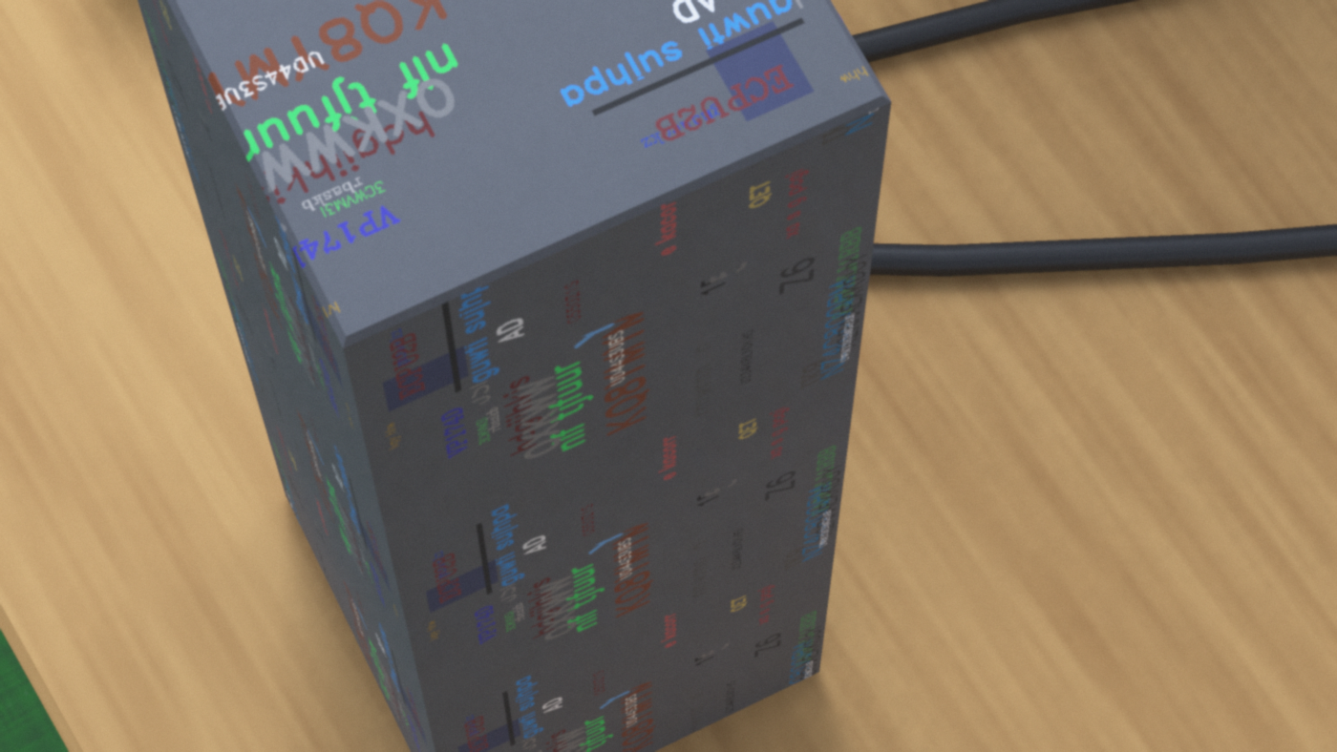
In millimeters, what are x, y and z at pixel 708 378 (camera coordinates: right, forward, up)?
(5, 404, 0)

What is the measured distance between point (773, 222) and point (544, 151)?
0.102ft

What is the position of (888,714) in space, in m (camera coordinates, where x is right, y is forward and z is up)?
(0.036, 0.538, -0.056)

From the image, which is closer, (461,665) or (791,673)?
(461,665)

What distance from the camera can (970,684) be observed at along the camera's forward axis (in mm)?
540

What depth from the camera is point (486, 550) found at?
41.9cm

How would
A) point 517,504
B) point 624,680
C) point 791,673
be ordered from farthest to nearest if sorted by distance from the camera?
point 791,673
point 624,680
point 517,504

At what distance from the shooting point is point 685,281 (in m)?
0.375

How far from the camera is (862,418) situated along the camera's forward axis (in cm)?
55.9

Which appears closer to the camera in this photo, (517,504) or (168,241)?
(517,504)

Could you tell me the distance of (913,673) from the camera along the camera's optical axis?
0.541 metres

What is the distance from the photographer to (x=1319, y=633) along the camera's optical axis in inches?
21.40

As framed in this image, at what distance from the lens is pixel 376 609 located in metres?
0.467

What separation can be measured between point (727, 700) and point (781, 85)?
19.0cm

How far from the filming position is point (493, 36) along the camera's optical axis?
0.362 meters

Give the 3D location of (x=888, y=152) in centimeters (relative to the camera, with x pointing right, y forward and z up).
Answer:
(3.9, 57.9, 4.0)

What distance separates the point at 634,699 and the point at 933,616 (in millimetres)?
64

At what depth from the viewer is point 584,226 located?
35.2cm

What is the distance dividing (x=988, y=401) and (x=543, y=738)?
108 millimetres

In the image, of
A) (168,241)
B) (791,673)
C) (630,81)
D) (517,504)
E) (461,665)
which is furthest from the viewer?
(168,241)

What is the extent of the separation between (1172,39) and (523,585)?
0.207 metres

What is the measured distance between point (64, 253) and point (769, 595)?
0.508 feet

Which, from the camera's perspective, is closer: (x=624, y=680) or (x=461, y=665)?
(x=461, y=665)
